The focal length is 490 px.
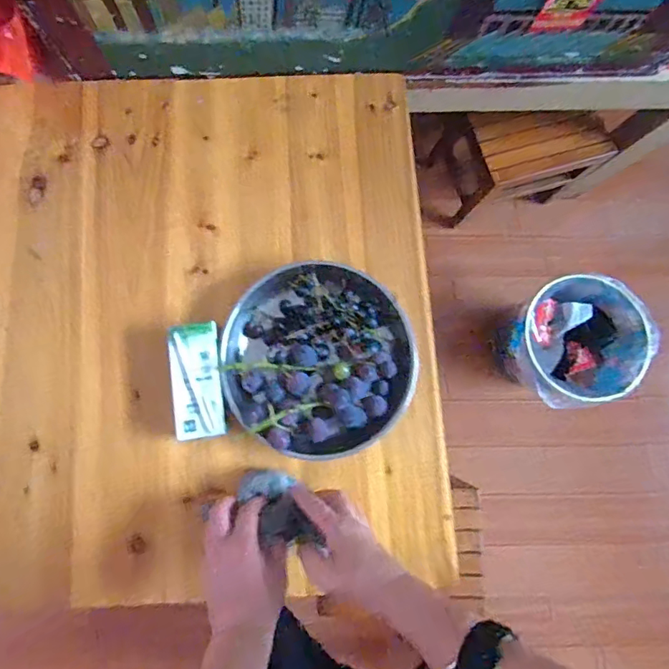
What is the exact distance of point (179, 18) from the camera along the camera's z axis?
1.787ft

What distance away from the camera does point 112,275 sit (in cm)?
61.2

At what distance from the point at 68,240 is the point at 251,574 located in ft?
1.505

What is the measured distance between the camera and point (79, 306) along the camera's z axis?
23.79 inches

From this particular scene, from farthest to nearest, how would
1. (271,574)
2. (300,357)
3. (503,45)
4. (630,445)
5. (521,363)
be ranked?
(630,445) > (521,363) > (503,45) > (300,357) > (271,574)

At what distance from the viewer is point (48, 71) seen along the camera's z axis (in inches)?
24.38

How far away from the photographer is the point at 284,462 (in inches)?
23.32

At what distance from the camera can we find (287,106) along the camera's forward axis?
65.5 cm

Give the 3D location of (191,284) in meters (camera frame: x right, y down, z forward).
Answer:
(-0.184, -0.067, 0.617)

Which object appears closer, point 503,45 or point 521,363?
point 503,45

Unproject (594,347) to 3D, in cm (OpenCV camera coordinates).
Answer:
(51.2, 1.7, 101.0)

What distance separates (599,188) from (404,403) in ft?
2.650

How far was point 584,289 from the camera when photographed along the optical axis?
1.018 m

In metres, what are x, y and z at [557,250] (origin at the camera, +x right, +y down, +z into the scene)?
(0.556, -0.218, 1.243)

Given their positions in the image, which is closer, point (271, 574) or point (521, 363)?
point (271, 574)

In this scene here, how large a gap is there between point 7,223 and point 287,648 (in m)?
0.594

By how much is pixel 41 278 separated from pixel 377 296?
0.432 meters

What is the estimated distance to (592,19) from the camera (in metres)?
0.607

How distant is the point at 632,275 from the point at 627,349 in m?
0.306

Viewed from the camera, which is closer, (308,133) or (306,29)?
(306,29)

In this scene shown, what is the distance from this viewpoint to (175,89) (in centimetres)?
64.3

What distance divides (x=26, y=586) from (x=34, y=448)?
5.72 inches

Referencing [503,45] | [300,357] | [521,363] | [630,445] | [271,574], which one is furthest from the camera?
[630,445]
